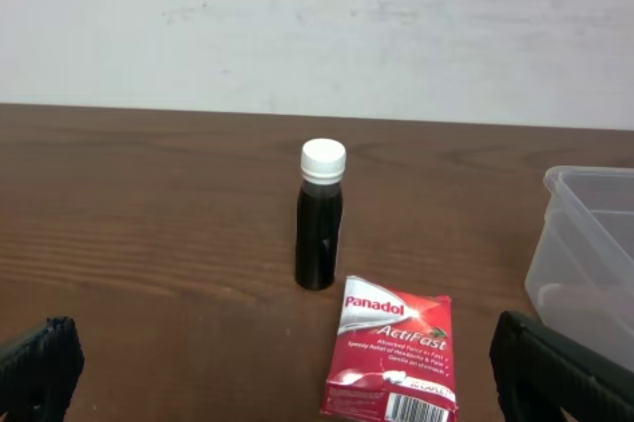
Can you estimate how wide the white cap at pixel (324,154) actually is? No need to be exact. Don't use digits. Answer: three centimetres
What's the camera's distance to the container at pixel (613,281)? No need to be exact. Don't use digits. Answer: twenty-four centimetres
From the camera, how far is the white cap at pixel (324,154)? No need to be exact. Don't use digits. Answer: twenty-nine centimetres
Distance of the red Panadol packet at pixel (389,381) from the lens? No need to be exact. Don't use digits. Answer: twenty-three centimetres
